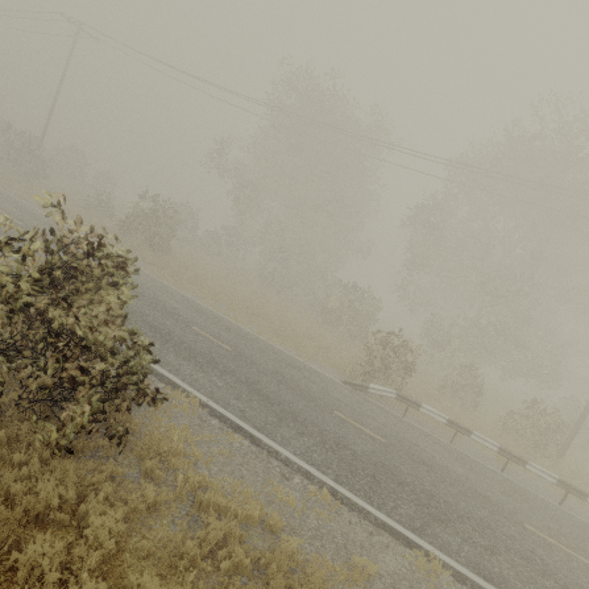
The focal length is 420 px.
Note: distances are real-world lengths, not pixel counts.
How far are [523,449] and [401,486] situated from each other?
35.2ft

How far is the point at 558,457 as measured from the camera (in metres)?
18.3

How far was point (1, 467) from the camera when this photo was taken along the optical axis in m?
6.28

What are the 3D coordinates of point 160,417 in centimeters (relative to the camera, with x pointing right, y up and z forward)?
(-280, -259, 878)

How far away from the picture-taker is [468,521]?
9364 millimetres

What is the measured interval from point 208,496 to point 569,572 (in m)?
8.58

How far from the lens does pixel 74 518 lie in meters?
5.86

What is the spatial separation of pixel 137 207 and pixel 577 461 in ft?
90.0

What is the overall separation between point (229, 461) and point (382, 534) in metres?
3.37

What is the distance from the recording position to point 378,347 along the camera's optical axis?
56.4ft

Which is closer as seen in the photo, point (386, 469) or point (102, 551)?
point (102, 551)

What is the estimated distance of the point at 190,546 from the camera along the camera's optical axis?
5.67 m

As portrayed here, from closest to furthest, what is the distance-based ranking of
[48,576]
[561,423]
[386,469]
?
1. [48,576]
2. [386,469]
3. [561,423]

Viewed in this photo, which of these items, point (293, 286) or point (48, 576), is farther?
point (293, 286)

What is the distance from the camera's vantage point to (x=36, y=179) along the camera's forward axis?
34.7 meters

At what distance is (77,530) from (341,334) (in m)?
22.4

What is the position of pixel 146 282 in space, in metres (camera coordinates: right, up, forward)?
(-6.28, 0.42, 18.45)

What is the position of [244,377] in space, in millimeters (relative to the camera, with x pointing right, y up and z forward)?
(-1461, -2495, 12375)

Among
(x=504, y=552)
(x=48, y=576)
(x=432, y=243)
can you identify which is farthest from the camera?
(x=432, y=243)

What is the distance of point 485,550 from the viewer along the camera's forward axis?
27.9ft

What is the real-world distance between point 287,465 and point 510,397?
26516 millimetres

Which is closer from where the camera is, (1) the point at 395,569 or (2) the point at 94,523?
(2) the point at 94,523

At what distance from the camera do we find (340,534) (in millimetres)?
7492
